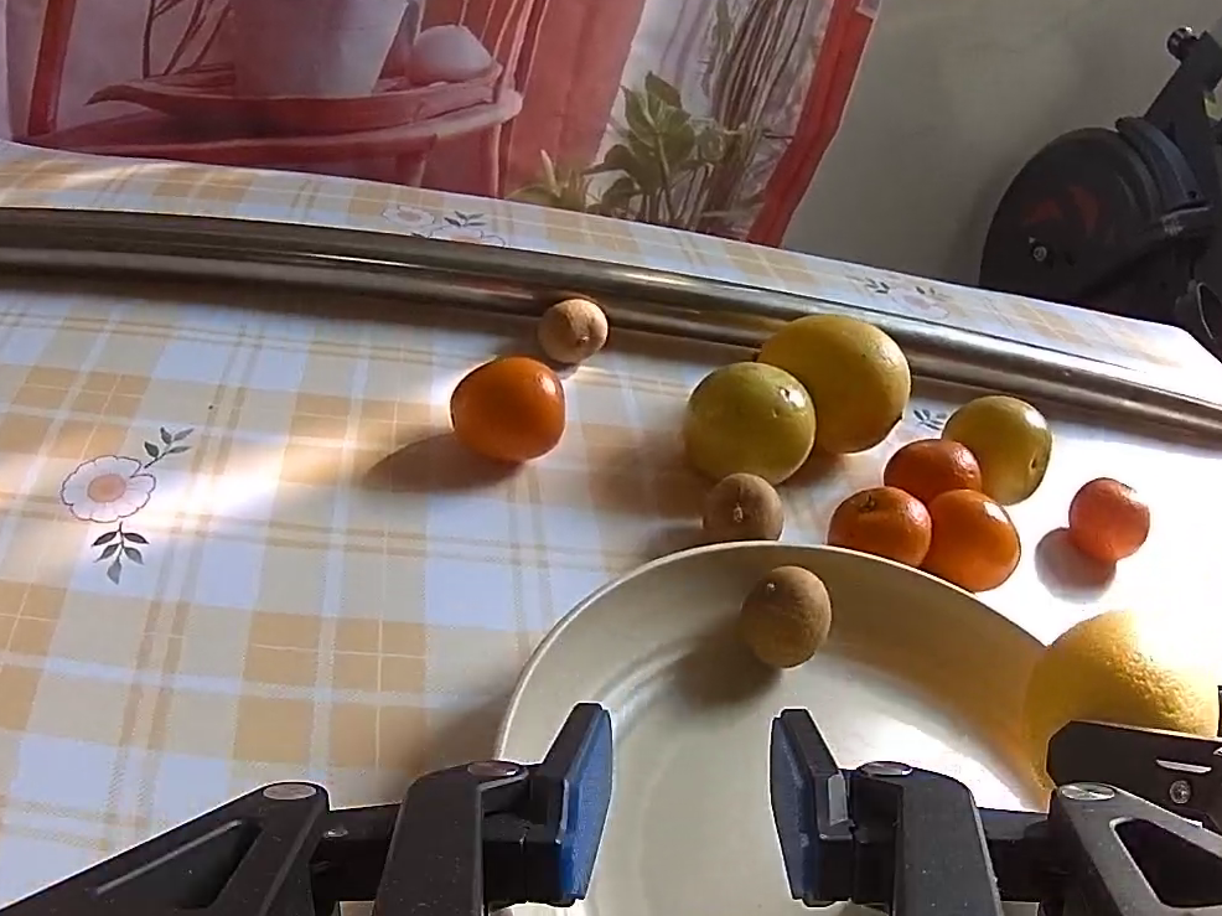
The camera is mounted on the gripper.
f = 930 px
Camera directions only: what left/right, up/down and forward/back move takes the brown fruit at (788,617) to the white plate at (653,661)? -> Left: 0.037 m, then down: 0.011 m, then back: 0.007 m
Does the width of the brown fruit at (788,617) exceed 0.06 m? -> No
